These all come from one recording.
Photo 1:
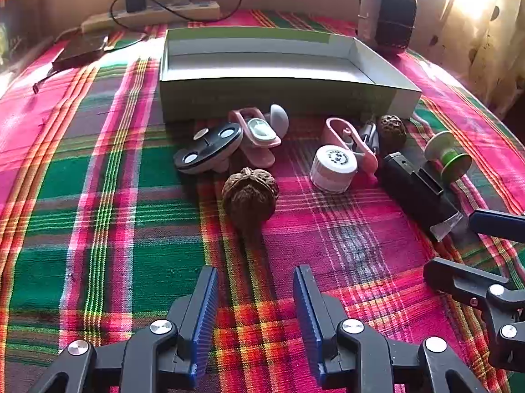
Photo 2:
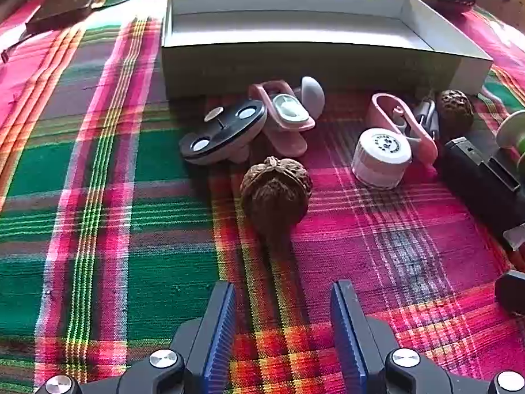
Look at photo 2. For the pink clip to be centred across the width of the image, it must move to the left.
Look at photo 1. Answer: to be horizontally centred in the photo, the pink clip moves left.
